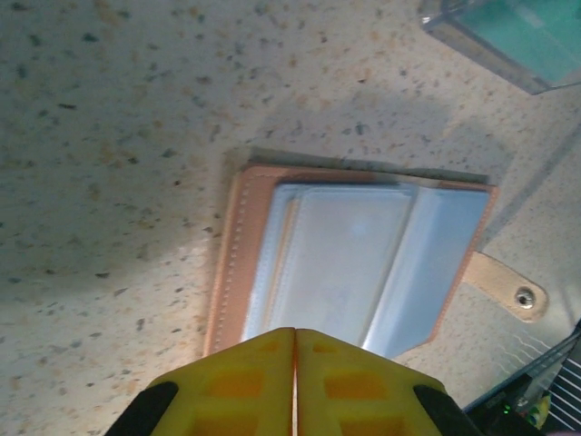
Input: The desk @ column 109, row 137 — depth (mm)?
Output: 83 millimetres
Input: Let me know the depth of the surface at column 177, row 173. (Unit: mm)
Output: 96 millimetres
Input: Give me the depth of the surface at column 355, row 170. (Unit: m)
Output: 0.132 metres
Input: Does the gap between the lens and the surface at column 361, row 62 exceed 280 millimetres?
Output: No
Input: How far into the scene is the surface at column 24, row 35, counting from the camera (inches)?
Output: 2.7 inches
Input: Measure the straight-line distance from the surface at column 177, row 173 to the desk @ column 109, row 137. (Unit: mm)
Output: 19 millimetres
